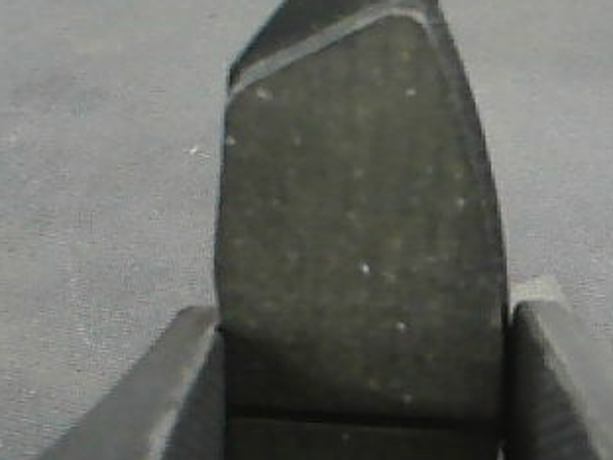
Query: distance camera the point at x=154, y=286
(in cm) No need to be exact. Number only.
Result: 51
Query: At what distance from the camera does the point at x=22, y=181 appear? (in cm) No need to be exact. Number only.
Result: 59
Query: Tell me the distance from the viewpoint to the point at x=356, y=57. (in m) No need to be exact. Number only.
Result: 0.12
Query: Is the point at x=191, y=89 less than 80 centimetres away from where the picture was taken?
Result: yep
